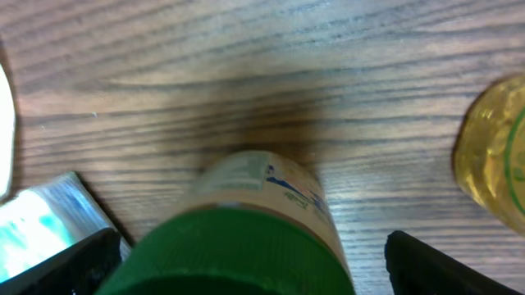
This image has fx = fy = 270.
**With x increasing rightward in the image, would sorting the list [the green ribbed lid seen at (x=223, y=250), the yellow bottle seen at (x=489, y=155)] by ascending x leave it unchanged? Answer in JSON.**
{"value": "yes"}

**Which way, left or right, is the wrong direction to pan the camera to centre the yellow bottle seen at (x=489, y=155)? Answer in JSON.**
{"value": "left"}

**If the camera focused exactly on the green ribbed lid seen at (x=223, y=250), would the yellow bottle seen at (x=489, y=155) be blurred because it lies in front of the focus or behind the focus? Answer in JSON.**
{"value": "behind the focus"}

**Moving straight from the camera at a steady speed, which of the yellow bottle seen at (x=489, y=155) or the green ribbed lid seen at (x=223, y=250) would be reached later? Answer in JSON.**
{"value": "the yellow bottle"}

